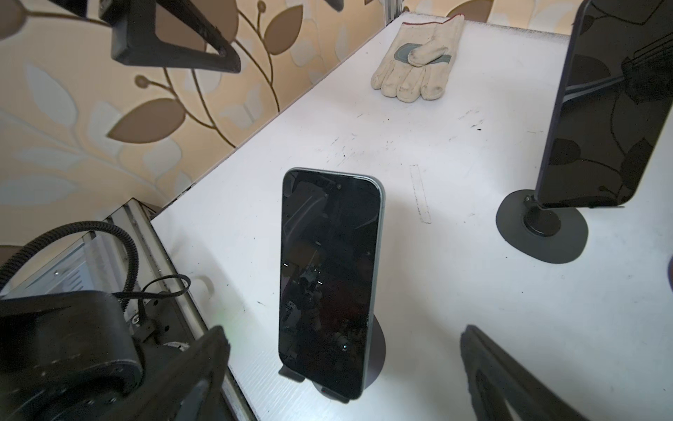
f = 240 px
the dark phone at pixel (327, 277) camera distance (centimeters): 15.9
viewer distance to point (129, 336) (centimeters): 18.2
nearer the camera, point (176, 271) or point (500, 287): point (500, 287)
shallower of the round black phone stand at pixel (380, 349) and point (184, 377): point (184, 377)
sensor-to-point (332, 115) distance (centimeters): 44.0
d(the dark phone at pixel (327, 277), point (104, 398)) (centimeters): 17.1
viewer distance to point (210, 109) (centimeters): 45.5
